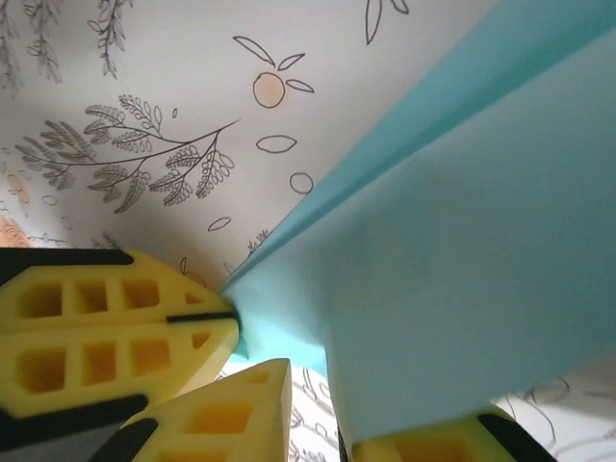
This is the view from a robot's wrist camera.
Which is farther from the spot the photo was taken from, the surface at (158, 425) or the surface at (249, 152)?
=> The surface at (249, 152)
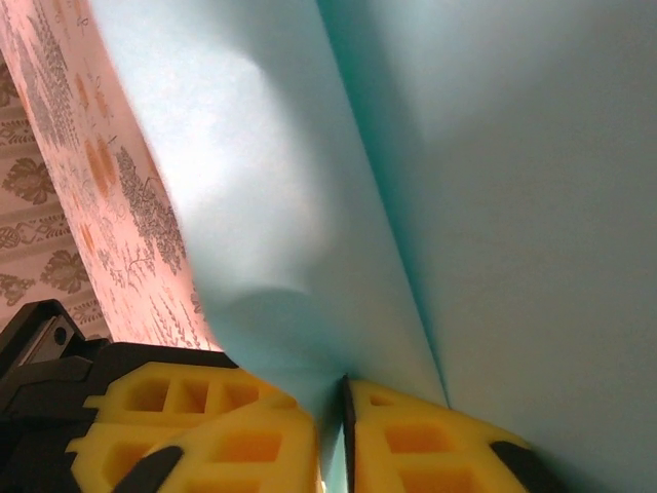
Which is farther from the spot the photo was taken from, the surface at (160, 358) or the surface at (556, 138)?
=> The surface at (160, 358)
